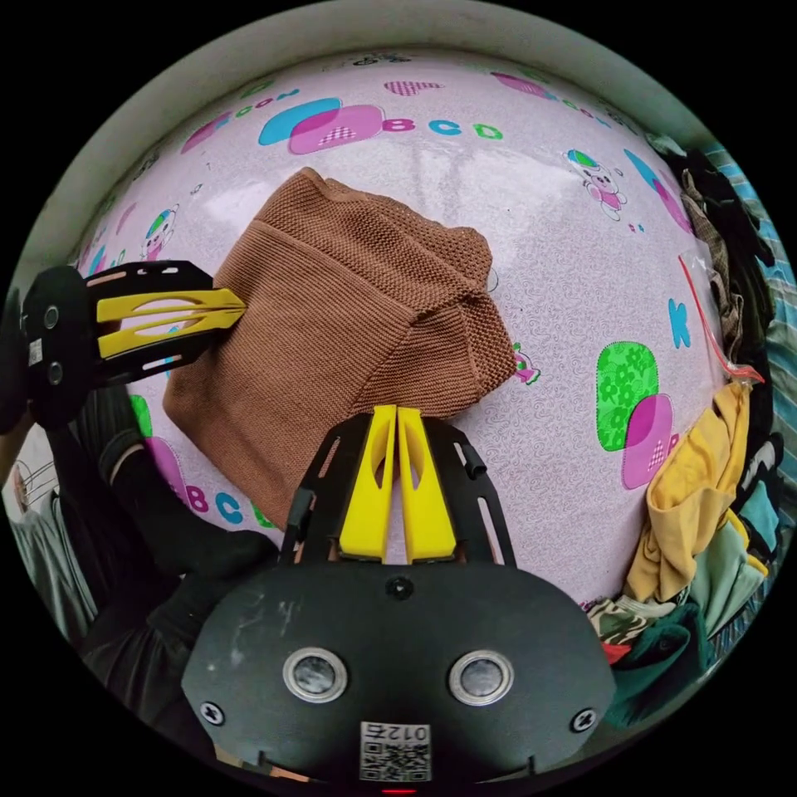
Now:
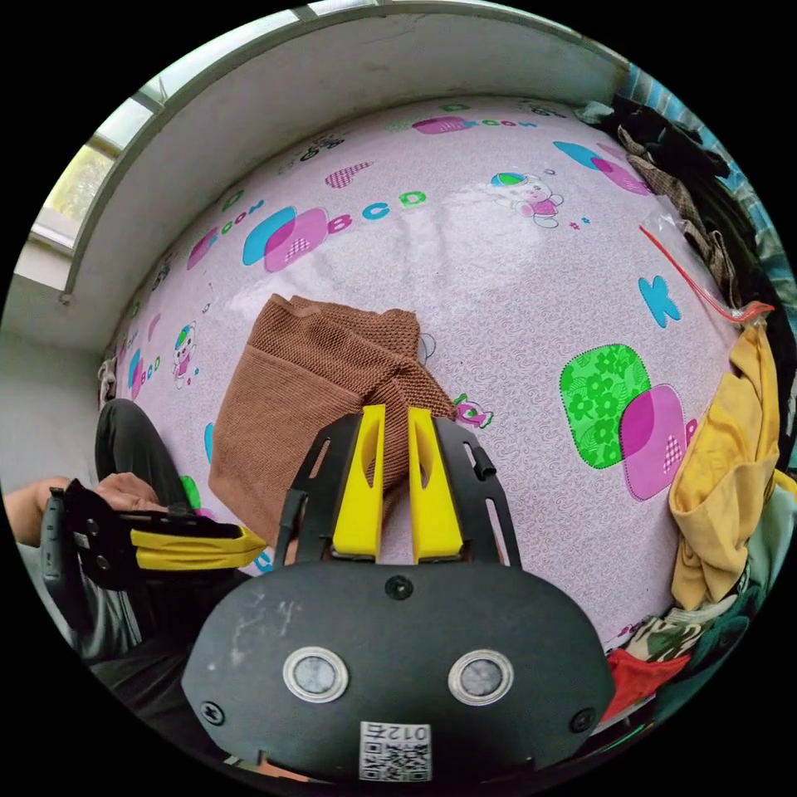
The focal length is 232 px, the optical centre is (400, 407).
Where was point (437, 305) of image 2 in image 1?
[504, 241]
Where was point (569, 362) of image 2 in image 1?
[608, 345]
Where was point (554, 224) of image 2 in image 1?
[617, 218]
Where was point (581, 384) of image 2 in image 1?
[612, 369]
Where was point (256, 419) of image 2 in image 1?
[249, 319]
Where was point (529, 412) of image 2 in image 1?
[569, 380]
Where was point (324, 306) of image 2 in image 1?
[373, 197]
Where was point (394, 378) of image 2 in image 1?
[460, 305]
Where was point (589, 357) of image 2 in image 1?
[623, 347]
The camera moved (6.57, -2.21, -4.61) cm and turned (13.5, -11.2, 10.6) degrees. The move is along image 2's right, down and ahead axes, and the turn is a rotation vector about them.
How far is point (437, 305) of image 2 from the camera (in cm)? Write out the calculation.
Same point in image 1: (504, 241)
Lens distortion: too large to triangulate
Depth: about 23.0 cm
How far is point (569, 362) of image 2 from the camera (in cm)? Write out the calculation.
Same point in image 1: (608, 345)
Lens distortion: too large to triangulate
Depth: about 19.4 cm
